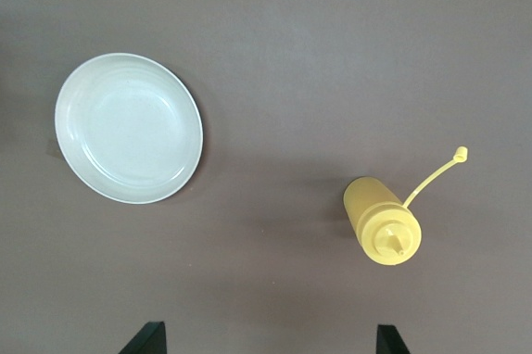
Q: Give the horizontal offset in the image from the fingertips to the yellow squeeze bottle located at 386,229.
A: 10.1 cm to the right
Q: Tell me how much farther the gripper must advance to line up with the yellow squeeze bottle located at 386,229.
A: 19.3 cm
